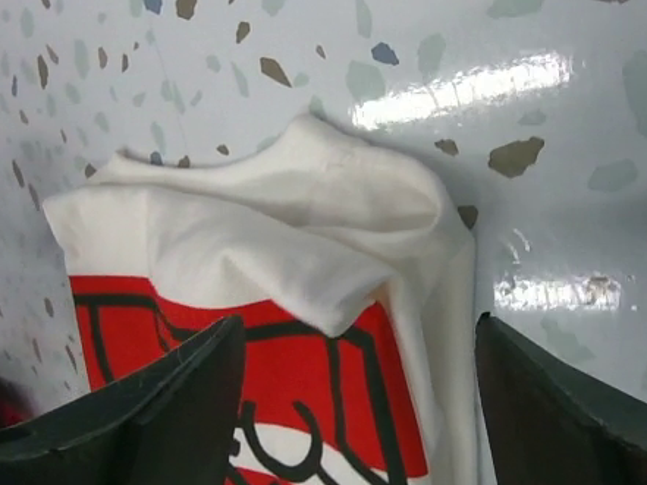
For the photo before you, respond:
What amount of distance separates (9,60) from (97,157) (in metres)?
0.101

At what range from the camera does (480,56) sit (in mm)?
171

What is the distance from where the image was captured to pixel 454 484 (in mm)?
207

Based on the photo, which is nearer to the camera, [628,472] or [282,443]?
[628,472]

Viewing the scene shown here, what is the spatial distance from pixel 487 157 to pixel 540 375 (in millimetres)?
96

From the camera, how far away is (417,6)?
0.591ft

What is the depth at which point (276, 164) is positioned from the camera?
245 millimetres

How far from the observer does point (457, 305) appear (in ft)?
0.661

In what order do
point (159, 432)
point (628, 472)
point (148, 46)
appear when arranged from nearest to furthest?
point (628, 472) < point (159, 432) < point (148, 46)

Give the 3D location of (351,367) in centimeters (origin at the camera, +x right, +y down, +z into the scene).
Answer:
(1.0, 4.3, 19.9)

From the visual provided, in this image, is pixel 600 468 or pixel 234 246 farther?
pixel 234 246

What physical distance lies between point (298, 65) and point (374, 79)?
0.036 m

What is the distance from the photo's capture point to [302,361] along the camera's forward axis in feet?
0.705

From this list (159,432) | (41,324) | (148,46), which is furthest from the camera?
(41,324)

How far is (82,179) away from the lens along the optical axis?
36.4 centimetres

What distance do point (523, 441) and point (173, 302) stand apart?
170 millimetres

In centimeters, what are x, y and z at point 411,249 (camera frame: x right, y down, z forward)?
(2.9, 0.2, 18.9)

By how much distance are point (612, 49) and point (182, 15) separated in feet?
0.591

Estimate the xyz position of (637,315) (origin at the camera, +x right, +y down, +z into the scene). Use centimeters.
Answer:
(9.2, 2.1, 16.2)

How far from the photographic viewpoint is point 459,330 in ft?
0.680

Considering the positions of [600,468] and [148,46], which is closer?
[600,468]

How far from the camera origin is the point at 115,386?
10.0cm

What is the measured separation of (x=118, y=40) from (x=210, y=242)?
0.134 metres
